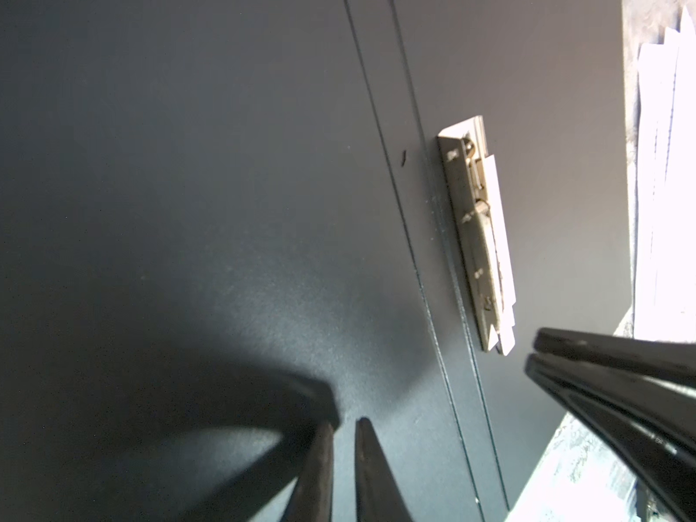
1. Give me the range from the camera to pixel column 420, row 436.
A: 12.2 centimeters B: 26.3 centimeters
A
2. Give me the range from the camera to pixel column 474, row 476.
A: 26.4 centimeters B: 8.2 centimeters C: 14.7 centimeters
C
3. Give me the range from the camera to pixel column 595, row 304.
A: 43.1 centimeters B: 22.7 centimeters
B
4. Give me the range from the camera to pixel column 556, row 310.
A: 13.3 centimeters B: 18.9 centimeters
B
